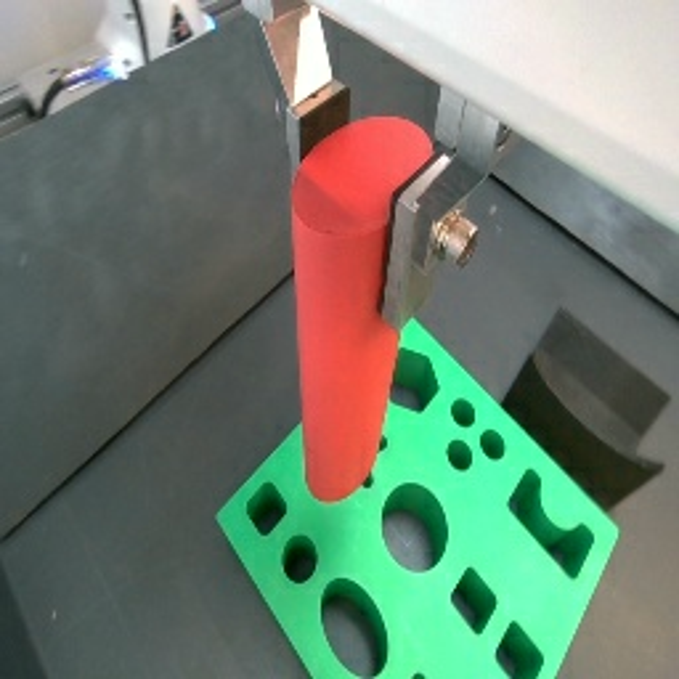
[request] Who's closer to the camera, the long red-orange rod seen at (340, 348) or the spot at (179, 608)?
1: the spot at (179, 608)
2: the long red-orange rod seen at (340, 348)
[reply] 2
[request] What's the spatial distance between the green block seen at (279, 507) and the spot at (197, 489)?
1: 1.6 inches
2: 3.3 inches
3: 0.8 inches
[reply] 2
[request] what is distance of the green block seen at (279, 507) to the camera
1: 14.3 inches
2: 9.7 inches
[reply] 1
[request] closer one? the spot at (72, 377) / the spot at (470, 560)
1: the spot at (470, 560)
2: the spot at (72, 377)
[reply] 1
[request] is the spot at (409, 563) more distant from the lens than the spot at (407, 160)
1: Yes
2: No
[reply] 1
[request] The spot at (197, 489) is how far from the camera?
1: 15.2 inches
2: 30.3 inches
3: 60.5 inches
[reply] 1
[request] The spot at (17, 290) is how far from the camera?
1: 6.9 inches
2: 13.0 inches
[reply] 2
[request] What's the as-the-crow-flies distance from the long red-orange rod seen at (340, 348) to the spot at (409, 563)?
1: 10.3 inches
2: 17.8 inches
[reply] 1
